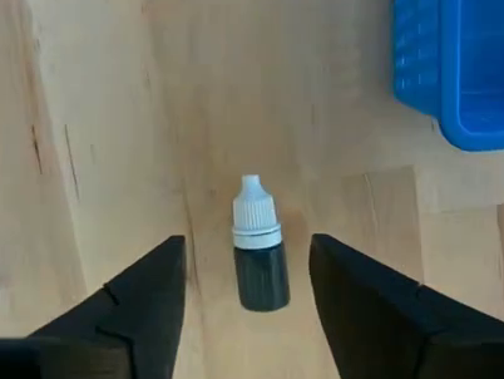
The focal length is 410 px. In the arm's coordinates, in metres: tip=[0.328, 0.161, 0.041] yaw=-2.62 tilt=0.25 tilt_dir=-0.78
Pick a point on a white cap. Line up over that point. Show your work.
White cap: at (258, 229)
Where the gripper would land: (254, 228)
Gap right in the image ≈ 0.001 m
Gap up in the image ≈ 0.000 m
Image right, in the arm's axes = (cos(yaw), sin(yaw)) = (cos(-2.62), sin(-2.62)) = (-0.867, -0.498)
Image up, in the arm's axes = (-sin(yaw), cos(yaw)) = (0.498, -0.867)
Move = gap right × image right + gap up × image up = 0.001 × (-0.867, -0.498) + 0.000 × (0.498, -0.867) = (-0.001, 0.000) m
Target = tip + move = (0.328, 0.161) + (-0.001, 0.000) = (0.327, 0.161) m
Distance to move = √((-0.001)² + 0.000²) = 0.001 m
Already lined up (within 0.02 m)? 0.001 < 0.02, so yes
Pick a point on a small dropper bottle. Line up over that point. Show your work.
Small dropper bottle: at (261, 264)
Where the gripper would land: (254, 228)
Gap right in the image ≈ 0.002 m
Gap up in the image ≈ -0.013 m
Image right, in the arm's axes = (cos(yaw), sin(yaw)) = (cos(-2.62), sin(-2.62)) = (-0.867, -0.498)
Image up, in the arm's axes = (-sin(yaw), cos(yaw)) = (0.498, -0.867)
Move = gap right × image right + gap up × image up = 0.002 × (-0.867, -0.498) + (-0.013) × (0.498, -0.867) = (-0.008, 0.010) m
Target = tip + move = (0.328, 0.161) + (-0.008, 0.010) = (0.320, 0.171) m
Distance to move = √((-0.008)² + 0.010²) = 0.013 m
Already lined up (within 0.02 m)? 0.013 < 0.02, so yes
